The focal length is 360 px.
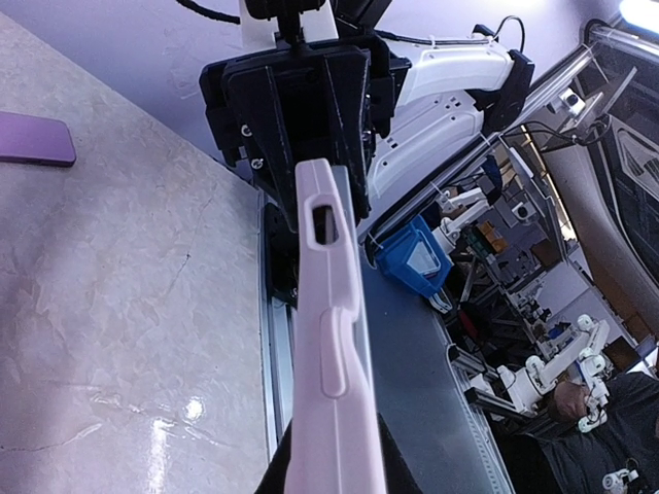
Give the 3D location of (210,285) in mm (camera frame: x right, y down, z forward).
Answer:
(-124, 39, 362)

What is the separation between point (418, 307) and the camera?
82.6 centimetres

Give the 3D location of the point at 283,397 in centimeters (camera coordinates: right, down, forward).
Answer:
(-4.6, 14.5, 33.0)

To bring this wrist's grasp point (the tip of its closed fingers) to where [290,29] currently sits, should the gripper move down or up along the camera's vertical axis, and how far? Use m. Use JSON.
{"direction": "up", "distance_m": 0.157}

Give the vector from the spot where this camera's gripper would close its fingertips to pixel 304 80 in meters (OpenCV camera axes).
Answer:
(-0.014, -0.128, 0.063)

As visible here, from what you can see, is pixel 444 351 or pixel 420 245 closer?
pixel 444 351

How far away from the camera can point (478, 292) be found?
3626 mm

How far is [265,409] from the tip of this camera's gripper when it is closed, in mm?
238

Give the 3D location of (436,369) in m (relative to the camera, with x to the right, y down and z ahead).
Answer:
(0.202, 0.235, 0.653)

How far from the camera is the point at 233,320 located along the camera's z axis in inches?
13.92

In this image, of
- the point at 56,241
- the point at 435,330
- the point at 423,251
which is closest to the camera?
the point at 56,241

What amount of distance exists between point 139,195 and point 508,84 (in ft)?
1.465

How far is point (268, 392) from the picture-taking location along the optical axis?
321mm

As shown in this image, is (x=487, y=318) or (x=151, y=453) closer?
(x=151, y=453)

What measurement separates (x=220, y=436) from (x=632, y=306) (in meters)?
4.849

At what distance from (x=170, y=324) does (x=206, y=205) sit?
0.208 meters

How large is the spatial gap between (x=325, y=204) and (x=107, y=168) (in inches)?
14.11

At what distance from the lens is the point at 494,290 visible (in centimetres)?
339.8

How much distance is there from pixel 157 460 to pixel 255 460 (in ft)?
0.285

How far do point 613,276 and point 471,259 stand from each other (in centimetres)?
192.4

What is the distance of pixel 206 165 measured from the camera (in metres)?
0.521

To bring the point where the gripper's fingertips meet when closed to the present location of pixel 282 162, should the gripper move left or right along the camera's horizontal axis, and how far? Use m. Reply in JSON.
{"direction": "left", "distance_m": 0.022}

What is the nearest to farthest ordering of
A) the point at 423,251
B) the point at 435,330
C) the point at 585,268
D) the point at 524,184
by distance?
the point at 524,184 → the point at 435,330 → the point at 423,251 → the point at 585,268

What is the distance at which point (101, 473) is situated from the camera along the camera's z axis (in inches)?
6.28

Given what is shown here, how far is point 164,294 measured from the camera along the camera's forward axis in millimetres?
303

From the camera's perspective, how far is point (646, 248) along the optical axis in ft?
10.846

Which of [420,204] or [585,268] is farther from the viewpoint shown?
[585,268]
